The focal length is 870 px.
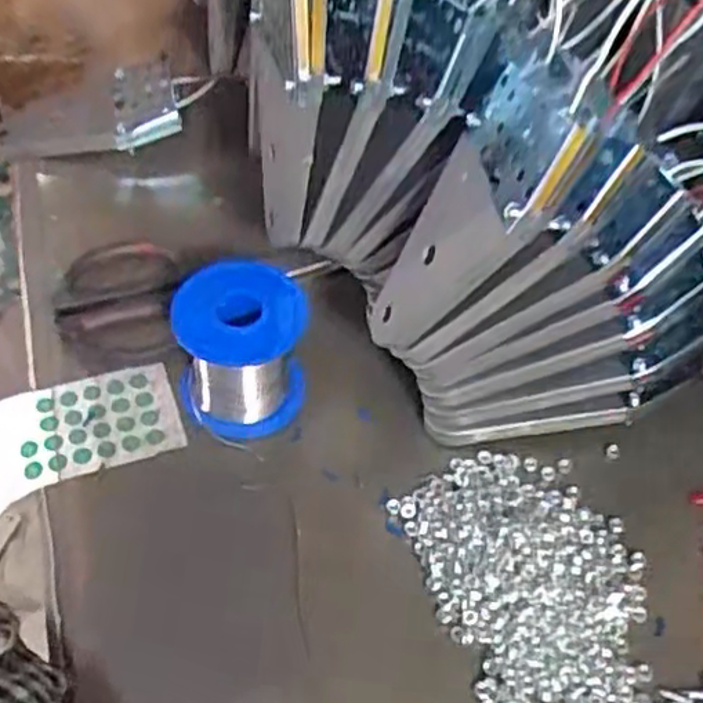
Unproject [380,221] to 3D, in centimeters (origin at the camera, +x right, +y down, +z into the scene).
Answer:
(1.3, -6.2, 43.4)

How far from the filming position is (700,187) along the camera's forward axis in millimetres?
375

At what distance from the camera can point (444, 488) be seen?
43.2 cm

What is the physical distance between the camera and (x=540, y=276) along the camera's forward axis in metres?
0.372

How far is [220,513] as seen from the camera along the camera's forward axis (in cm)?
43.4

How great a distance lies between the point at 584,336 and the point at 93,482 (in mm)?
249

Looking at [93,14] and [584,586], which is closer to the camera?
[584,586]

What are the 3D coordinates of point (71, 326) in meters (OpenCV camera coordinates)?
(-0.160, -0.014, 0.488)

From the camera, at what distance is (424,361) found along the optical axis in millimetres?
413

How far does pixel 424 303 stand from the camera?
0.394 metres

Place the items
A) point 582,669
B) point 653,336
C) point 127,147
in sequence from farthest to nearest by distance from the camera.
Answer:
point 127,147, point 653,336, point 582,669

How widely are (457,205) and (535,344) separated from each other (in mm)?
77

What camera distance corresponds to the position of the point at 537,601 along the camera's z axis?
0.391 m

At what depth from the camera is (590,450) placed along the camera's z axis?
18.14 inches

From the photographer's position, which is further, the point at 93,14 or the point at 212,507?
the point at 93,14

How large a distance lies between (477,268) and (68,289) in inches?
9.87

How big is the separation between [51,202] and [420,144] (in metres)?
0.290

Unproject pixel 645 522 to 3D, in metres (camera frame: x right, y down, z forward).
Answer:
(0.145, 0.086, 0.440)

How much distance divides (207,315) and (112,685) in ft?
0.585

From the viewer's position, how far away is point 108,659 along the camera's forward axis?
0.370 m

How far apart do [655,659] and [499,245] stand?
0.198 meters

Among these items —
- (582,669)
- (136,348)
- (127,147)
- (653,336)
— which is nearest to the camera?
(582,669)

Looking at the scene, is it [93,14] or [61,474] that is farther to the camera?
[93,14]
